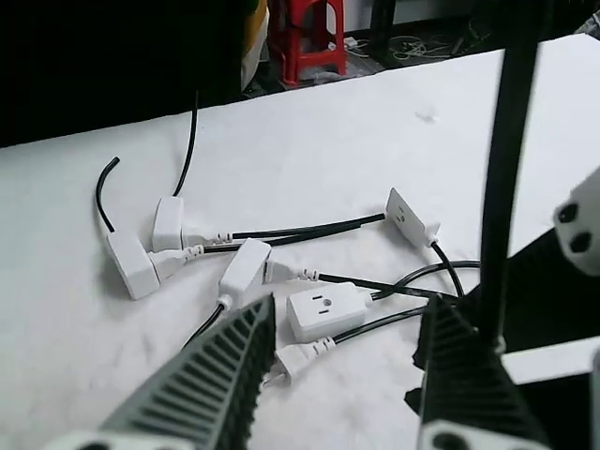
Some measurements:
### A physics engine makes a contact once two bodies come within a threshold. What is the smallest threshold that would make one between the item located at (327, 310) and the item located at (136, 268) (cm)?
9.5 centimeters

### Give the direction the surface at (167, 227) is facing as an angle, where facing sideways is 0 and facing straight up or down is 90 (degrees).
85°

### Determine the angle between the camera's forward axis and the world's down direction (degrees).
45°

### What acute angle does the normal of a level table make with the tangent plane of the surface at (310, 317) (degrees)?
87°

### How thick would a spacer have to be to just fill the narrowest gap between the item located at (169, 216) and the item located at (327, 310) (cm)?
9.3 centimeters

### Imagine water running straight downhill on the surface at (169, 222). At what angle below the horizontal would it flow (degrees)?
6°

